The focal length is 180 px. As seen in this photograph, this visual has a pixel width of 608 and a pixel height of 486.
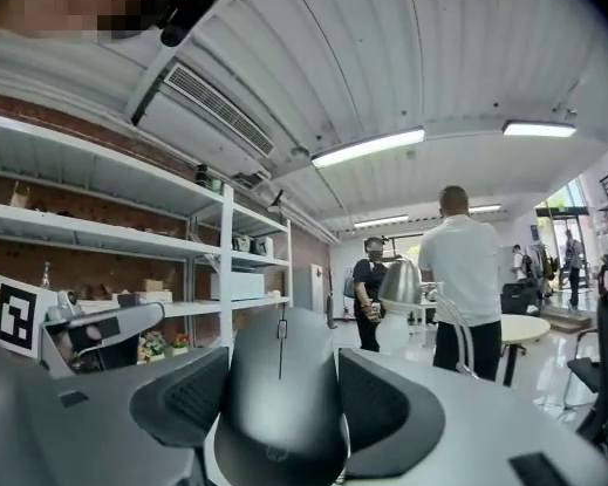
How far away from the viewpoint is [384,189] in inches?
131.03

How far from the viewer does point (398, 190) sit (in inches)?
131.95

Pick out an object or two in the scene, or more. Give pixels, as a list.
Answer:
- desk (524, 329)
- mouse (274, 411)

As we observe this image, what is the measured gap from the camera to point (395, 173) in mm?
2843

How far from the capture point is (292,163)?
2444mm

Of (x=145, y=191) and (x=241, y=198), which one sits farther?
(x=241, y=198)

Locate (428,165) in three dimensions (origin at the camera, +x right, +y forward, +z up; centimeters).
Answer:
(202.9, 255.6, 127.8)

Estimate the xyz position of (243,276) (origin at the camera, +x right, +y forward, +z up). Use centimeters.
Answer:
(-54.8, 152.2, -30.4)

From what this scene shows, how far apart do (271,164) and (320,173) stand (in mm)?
807

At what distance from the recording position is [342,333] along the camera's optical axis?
382.8cm

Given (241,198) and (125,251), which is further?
(241,198)

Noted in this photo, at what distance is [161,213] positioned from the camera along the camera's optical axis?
135.4cm

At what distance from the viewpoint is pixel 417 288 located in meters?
0.219

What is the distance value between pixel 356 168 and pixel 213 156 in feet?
6.799

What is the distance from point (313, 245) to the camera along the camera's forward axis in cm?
462.6

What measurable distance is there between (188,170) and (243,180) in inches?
29.17

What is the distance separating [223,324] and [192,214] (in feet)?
3.645

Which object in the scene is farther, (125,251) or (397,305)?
(125,251)
